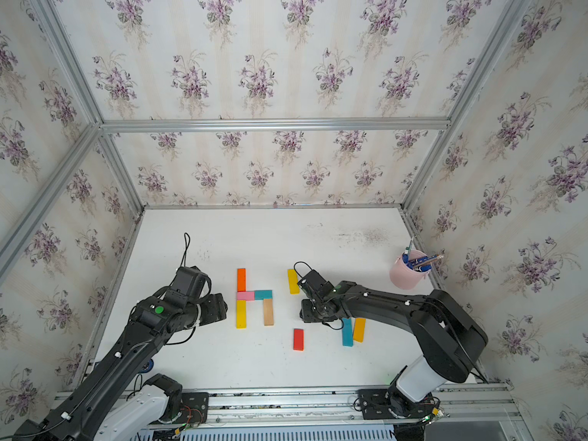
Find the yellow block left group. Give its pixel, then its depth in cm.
(241, 305), 93.3 cm
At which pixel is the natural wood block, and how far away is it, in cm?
(268, 307), 92.5 cm
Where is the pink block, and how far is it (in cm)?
(240, 294), 96.3 cm
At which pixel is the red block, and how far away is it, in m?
(298, 334), 0.869 m
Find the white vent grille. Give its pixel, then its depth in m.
(136, 438), 0.703 m
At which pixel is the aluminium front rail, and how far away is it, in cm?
(462, 403), 77.2 cm
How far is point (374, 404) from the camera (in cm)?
75.1
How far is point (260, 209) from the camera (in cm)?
124.1
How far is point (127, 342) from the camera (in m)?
0.476
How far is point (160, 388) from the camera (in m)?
0.640
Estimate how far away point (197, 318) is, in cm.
63.9
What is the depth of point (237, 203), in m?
1.254
